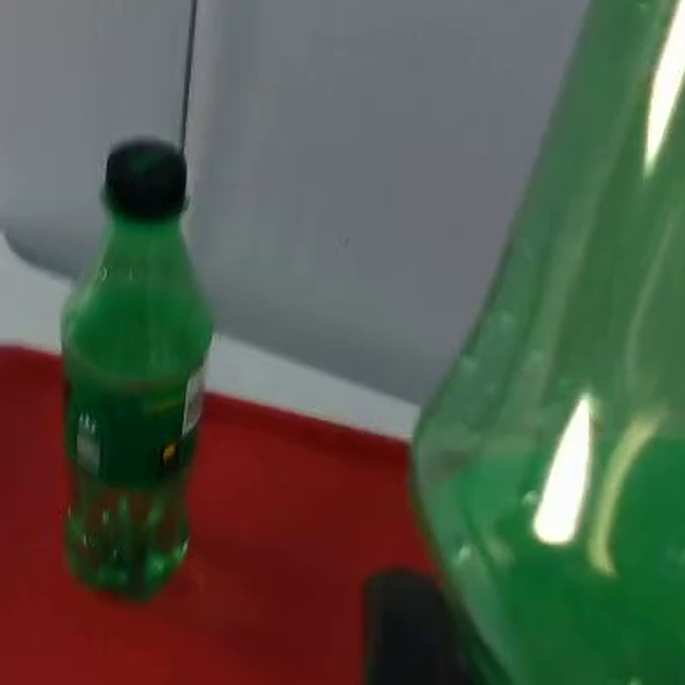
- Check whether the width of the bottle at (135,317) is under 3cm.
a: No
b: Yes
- a: No
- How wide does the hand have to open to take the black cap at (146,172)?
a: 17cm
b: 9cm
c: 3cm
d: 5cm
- c: 3cm
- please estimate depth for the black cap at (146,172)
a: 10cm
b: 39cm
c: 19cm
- b: 39cm
